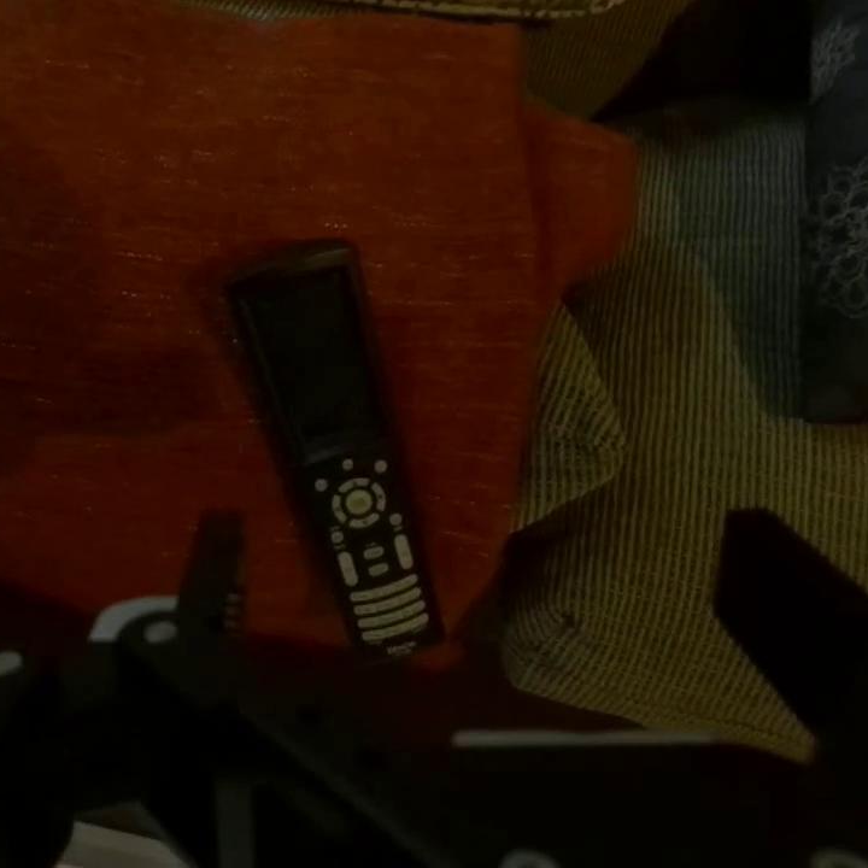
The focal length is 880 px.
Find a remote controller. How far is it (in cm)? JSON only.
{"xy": [334, 434], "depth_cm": 41.2}
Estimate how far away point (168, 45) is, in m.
0.502
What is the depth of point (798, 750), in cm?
49.6
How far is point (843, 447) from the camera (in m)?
0.509
